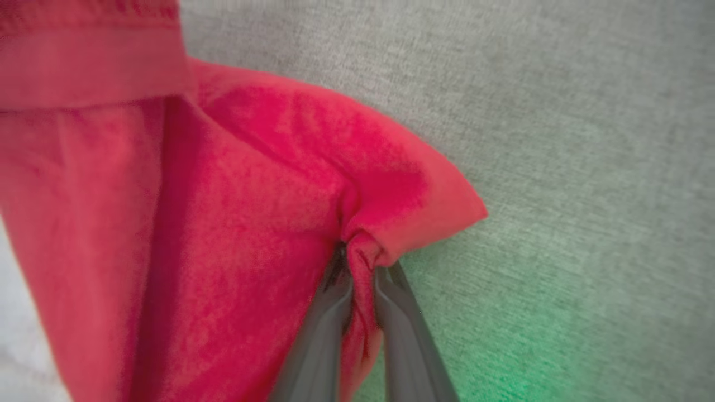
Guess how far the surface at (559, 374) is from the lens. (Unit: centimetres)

About 8.1 cm.

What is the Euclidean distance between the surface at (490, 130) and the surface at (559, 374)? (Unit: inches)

About 3.1 in.

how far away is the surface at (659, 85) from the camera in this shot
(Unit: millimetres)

About 86 mm.

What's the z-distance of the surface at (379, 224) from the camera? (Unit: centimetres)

About 8.1 cm.

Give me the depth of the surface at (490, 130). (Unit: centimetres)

About 9.1 cm.

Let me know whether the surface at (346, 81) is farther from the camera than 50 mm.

Yes.

